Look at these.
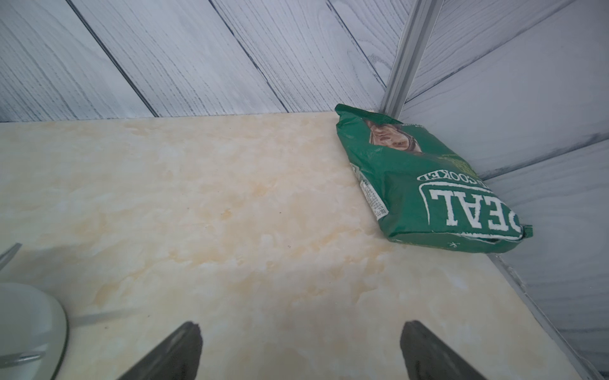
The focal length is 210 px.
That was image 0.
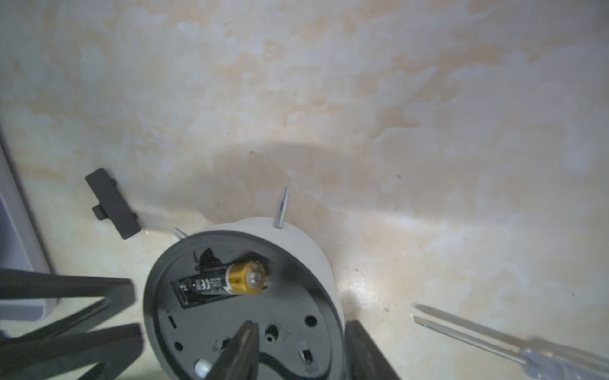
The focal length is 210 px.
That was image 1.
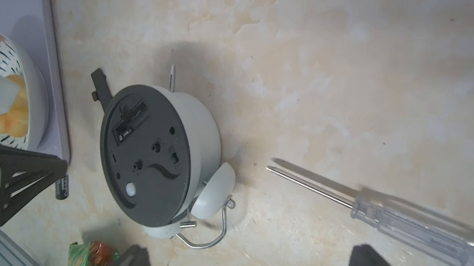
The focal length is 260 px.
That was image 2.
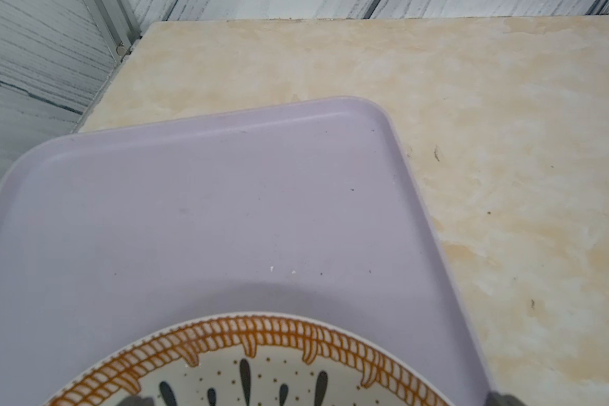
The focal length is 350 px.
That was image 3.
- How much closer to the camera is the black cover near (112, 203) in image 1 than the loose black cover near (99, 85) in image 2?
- 0.161 m
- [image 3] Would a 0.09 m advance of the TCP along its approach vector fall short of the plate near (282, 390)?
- Nope
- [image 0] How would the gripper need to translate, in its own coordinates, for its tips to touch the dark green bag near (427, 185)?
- 0.116 m right, 0.008 m up, 0.129 m forward
